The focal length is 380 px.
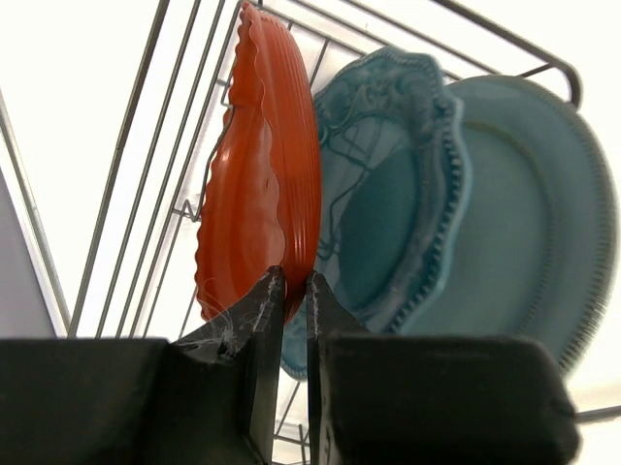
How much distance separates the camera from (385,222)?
0.203 meters

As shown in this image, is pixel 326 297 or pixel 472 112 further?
pixel 472 112

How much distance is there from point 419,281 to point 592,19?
1.100ft

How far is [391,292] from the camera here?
0.178 meters

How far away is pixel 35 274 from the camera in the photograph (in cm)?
34.8

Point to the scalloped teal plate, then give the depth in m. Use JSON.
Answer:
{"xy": [388, 193], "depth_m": 0.207}

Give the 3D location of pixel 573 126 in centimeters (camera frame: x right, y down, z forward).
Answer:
(11.7, -4.9, 16.7)

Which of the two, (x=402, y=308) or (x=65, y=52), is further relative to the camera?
(x=65, y=52)

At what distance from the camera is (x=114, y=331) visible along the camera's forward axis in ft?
1.179

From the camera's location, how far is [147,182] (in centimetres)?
32.5

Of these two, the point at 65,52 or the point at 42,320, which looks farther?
the point at 42,320

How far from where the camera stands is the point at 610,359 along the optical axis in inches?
16.97

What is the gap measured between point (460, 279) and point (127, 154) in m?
0.276

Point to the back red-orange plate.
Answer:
(257, 174)

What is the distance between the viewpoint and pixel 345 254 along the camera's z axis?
232 mm

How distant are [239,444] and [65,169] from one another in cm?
33.1

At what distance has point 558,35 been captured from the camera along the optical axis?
330mm

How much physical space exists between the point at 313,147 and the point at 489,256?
119 mm

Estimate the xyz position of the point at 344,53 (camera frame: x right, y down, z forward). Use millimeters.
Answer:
(29, -152, 315)
